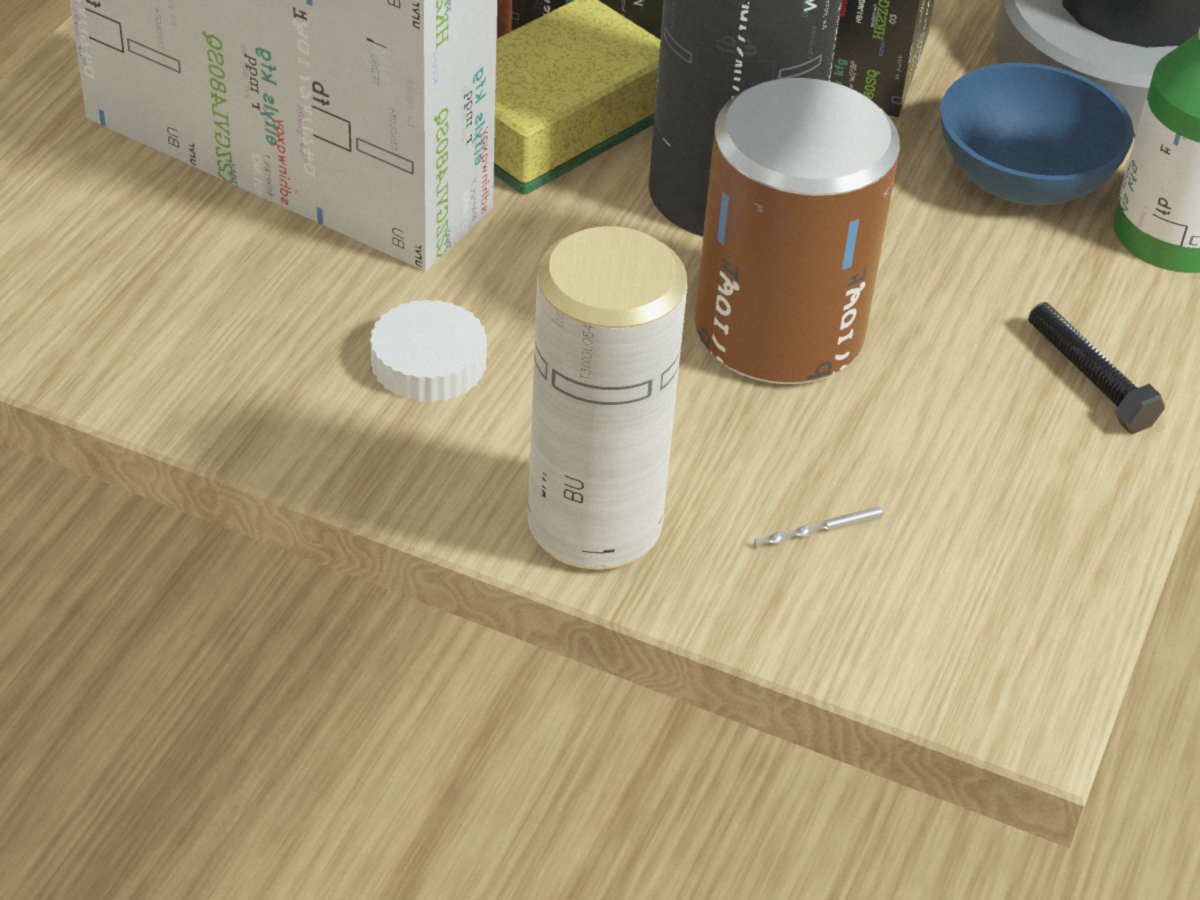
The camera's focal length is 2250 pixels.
distance from the bowl seen at column 1034, row 132 to the sponge seen at column 570, row 91:
22.6 centimeters
distance from the spot at column 508, row 16 to the can seen at column 603, row 394:
34.4 centimeters
distance from the spot at column 823, row 27 to the spot at column 969, row 89:
13.9 centimeters
distance from the spot at column 253, row 16 to the spot at column 843, row 323:
28.0 centimeters
